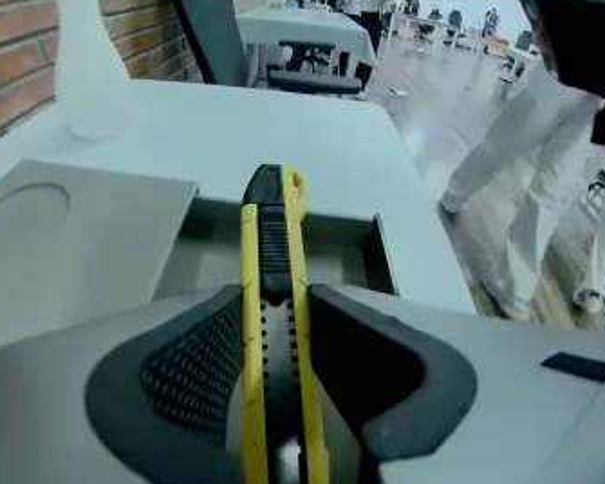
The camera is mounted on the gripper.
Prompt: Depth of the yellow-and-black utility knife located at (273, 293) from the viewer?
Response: ~0.115 meters

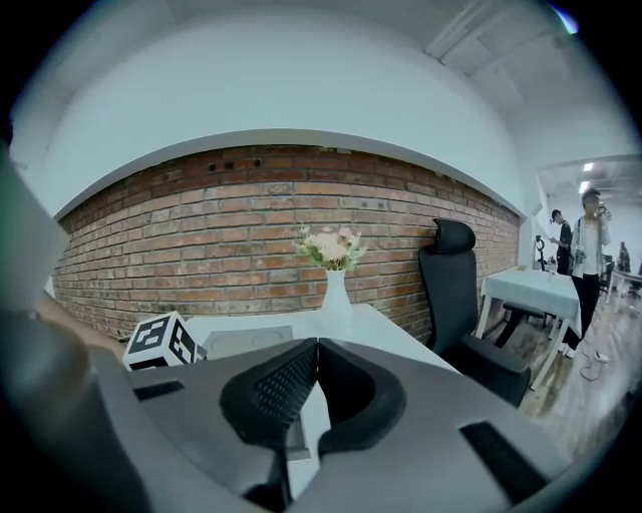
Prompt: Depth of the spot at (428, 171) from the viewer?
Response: ~0.661 meters

